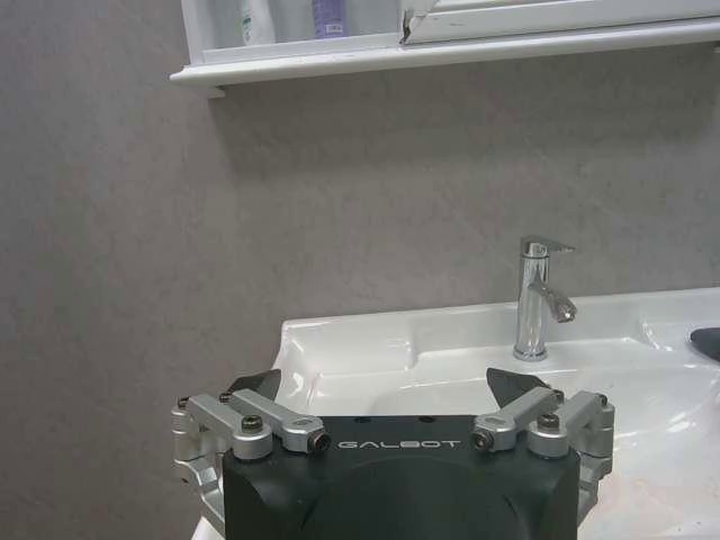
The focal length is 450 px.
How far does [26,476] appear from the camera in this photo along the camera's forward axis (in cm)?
83.9

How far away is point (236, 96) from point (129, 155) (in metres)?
0.196

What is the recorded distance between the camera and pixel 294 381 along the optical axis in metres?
0.667

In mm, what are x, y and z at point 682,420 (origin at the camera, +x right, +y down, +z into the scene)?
(438, 198, 601)

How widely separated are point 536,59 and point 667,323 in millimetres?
463

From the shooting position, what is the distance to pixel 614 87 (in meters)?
0.659

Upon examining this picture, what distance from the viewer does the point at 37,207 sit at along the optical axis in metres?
0.714

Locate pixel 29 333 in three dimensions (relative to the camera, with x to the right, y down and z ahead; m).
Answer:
(-0.582, 0.101, 0.768)

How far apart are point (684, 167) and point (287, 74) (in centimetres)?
61.9

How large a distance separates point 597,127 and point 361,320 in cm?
47.4

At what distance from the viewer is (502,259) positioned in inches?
28.56

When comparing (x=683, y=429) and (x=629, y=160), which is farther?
(x=629, y=160)

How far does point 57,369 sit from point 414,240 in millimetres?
670

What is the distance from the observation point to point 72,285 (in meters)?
0.745

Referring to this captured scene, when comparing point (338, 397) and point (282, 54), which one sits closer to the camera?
point (282, 54)

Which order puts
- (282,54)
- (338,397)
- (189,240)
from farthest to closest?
(189,240)
(338,397)
(282,54)

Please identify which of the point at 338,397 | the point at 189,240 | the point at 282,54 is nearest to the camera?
the point at 282,54

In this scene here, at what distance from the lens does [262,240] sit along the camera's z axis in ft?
2.363

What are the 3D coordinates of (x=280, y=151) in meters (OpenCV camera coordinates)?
(-0.126, -0.193, 0.685)

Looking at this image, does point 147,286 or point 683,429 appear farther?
point 147,286

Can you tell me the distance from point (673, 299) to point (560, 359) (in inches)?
8.76

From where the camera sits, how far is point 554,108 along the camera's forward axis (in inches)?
26.26

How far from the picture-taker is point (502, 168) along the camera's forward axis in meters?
0.689
